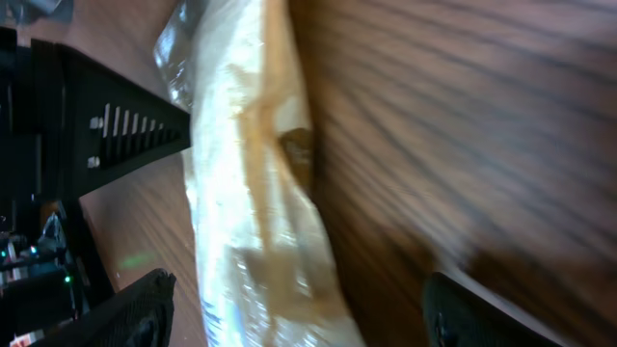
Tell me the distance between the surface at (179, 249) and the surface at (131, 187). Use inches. 4.1 in
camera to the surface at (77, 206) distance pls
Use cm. 44.9 cm
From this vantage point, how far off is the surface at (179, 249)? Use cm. 24.5 cm
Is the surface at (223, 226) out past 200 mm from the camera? No
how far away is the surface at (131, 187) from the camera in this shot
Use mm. 306 mm
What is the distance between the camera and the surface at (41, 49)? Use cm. 13.2 cm
